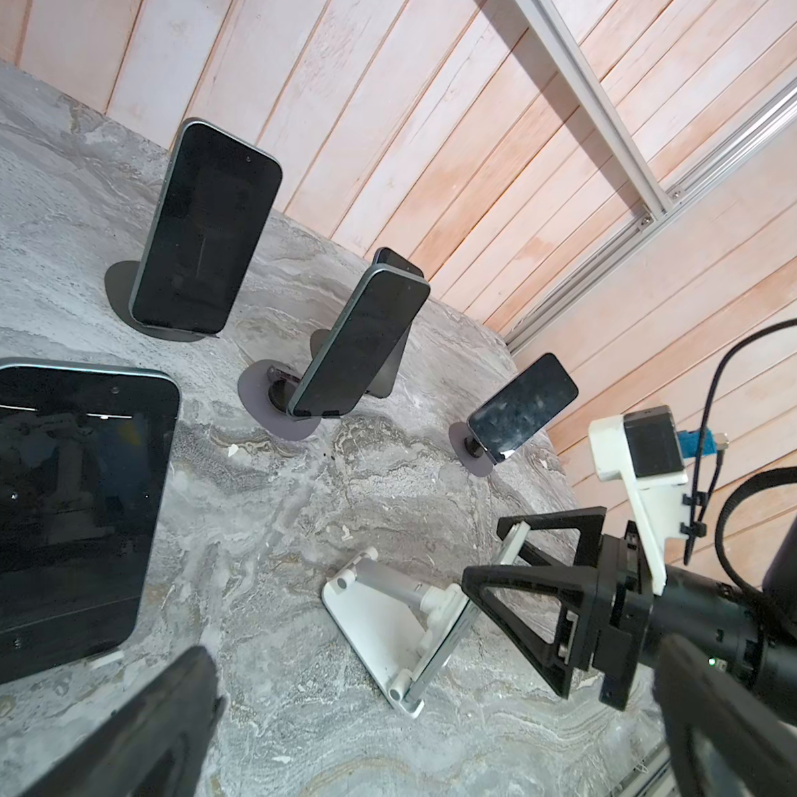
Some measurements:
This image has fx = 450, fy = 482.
**Question:** Which way across the photo must the dark phone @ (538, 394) be dragged so that it reaches the stand @ (374, 602)? Select right or left.
(A) right
(B) left
**Answer:** B

**Question:** Direction in the image for moving the dark phone to the stand @ (374, 602)? Select up or down.
(A) down
(B) up
**Answer:** A

**Question:** Is the dark phone too wide relative to a 10 cm gripper opening?
(A) Yes
(B) No
**Answer:** B

**Question:** Against the dark phone, is the stand @ (374, 602) farther from or nearer to the camera? Select farther or closer.
(A) farther
(B) closer
**Answer:** B

